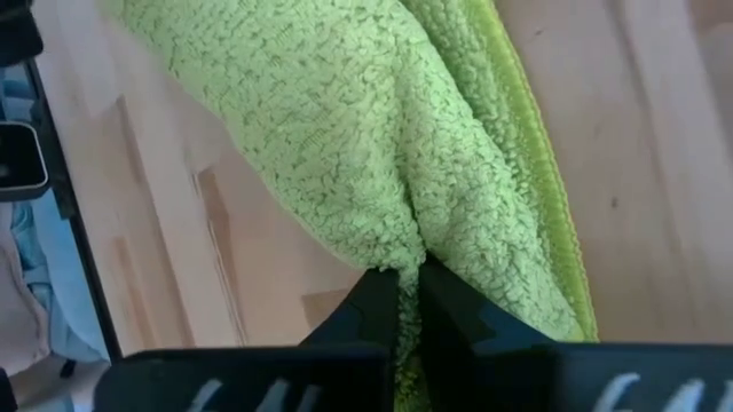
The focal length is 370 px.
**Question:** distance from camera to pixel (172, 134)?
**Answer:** Roughly 154 millimetres.

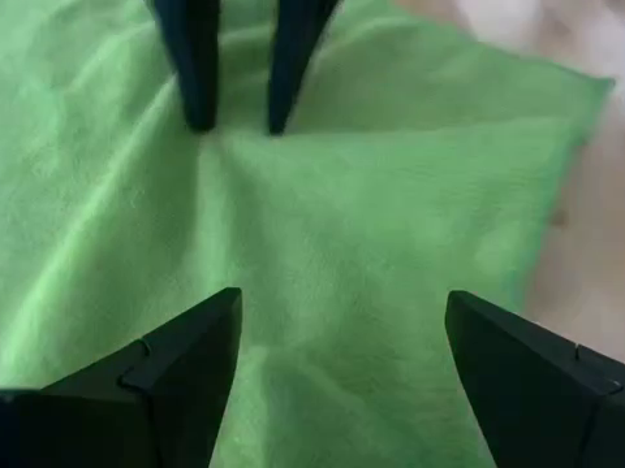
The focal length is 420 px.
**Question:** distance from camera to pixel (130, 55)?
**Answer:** Roughly 179 millimetres.

